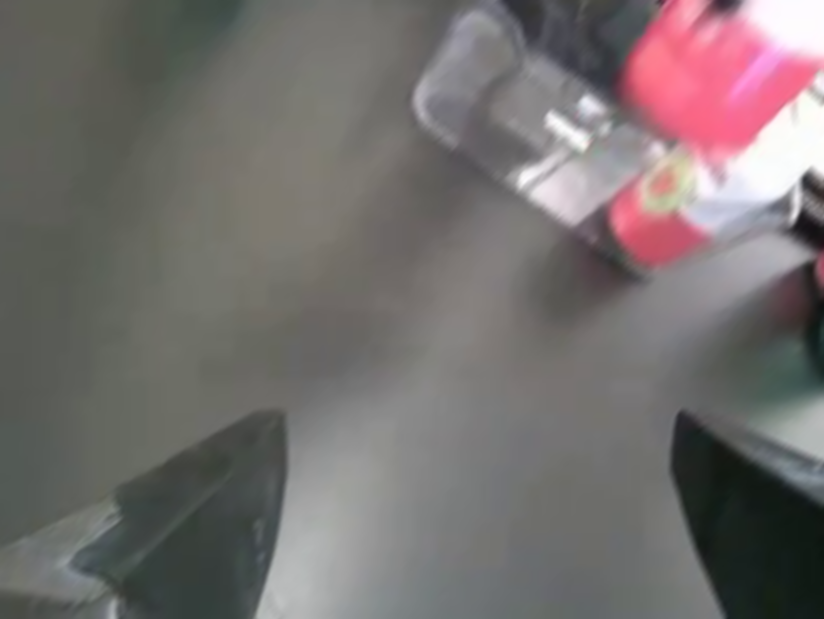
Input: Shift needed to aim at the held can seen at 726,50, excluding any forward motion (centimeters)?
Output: About 10 cm to the right and 6 cm up.
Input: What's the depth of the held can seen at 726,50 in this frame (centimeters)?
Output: It's 25 cm away.
